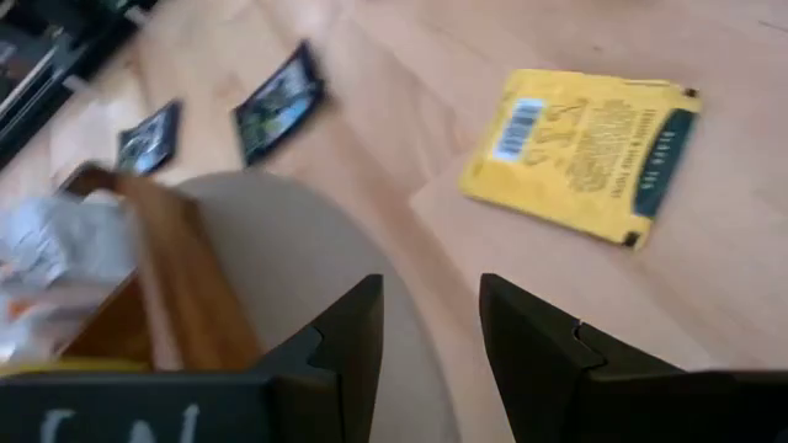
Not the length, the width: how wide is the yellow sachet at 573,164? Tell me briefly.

Maybe 7.2 cm.

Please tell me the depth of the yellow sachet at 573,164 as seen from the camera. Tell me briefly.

It's about 15.4 cm away.

